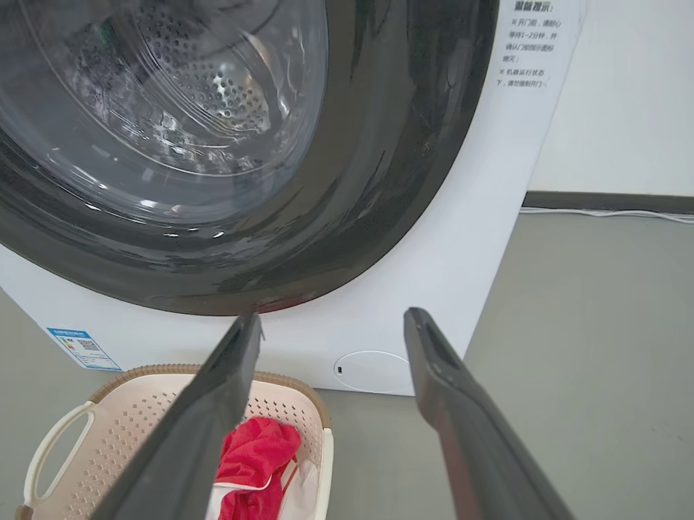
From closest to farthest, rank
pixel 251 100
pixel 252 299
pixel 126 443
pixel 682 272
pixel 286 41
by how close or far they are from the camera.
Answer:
pixel 286 41 → pixel 251 100 → pixel 252 299 → pixel 126 443 → pixel 682 272

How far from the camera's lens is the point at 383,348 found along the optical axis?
0.43 meters

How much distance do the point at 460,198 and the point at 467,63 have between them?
105 millimetres

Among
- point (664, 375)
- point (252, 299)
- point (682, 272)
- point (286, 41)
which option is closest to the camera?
point (286, 41)

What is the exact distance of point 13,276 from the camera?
407 mm

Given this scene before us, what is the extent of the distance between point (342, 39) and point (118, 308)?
407 millimetres

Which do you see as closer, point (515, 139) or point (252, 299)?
point (515, 139)

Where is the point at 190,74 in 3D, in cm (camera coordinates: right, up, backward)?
(-12.8, 15.3, -28.2)

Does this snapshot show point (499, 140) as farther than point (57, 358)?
No

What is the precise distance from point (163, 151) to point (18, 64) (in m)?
0.13

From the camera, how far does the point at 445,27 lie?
188 mm

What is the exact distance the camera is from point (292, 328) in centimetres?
41.6

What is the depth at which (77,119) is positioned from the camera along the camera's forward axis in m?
0.31

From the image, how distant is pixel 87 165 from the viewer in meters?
0.32

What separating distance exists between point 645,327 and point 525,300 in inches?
7.08

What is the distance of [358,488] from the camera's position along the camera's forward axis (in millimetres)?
439

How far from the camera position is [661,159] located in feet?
2.21

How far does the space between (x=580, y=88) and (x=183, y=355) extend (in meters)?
0.76

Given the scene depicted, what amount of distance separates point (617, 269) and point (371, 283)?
577mm

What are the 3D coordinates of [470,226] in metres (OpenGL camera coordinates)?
(0.101, 0.027, -0.297)

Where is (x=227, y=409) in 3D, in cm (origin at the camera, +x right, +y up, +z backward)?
(-2.6, -3.3, -7.6)

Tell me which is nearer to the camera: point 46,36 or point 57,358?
point 46,36

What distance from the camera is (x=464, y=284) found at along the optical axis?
0.34 m
